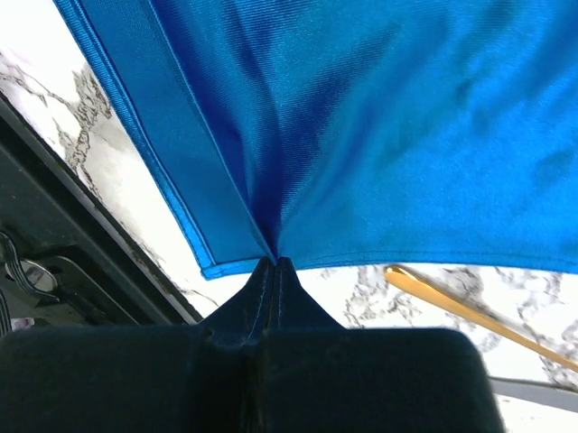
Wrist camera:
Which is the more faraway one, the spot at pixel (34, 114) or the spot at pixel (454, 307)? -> The spot at pixel (454, 307).
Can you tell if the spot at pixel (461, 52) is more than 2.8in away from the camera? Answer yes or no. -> Yes.
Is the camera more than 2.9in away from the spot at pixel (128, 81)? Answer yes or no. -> Yes.
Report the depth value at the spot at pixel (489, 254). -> Approx. 6.3in.
